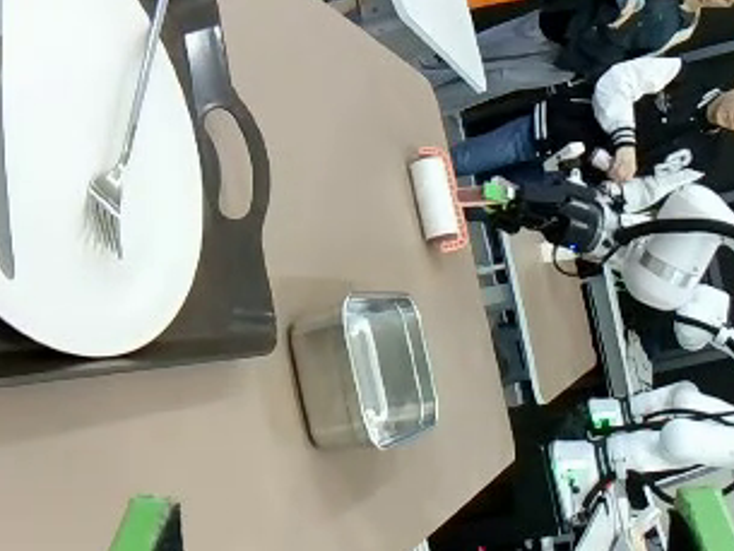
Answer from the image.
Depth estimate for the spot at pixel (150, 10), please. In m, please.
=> Looks like 0.567 metres.
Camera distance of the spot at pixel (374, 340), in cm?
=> I'd estimate 75.3 centimetres.
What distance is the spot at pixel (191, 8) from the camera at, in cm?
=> About 60.3 centimetres from the camera.
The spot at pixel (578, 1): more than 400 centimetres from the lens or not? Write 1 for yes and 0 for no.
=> 0
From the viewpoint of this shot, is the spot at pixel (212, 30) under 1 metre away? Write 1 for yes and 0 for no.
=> 1
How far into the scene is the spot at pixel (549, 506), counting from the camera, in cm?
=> The depth is 207.5 centimetres.
